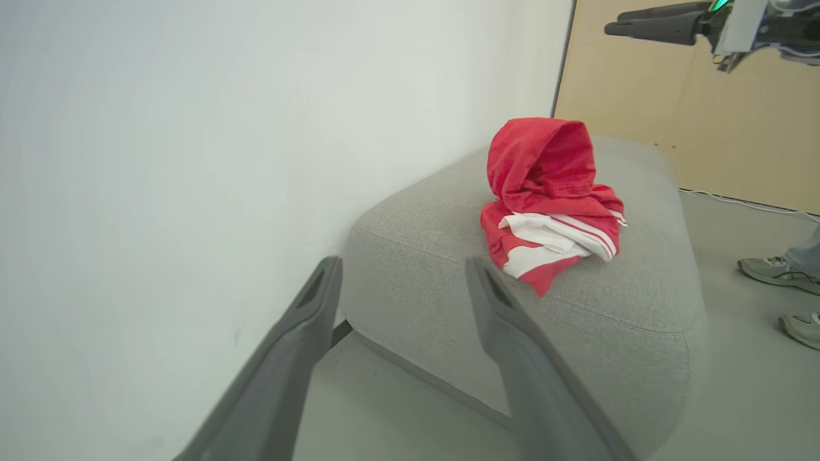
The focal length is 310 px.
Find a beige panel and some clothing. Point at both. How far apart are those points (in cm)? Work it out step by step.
Beige panel: pixel (705, 115), depth ≈ 139.8 cm
Clothing: pixel (551, 198), depth ≈ 40.9 cm
Difference in the image plane ≈ 127.1 cm
Depth difference = 139.8 − 40.9 = 98.9 cm
Straight-line distance = √(difference in the image plane² + depth difference²) = √(127.1² + 98.9²) = 161.0 cm
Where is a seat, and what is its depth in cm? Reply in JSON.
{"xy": [608, 320], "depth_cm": 35.4}
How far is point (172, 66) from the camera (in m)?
0.311
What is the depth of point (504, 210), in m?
0.419
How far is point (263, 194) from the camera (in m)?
0.444
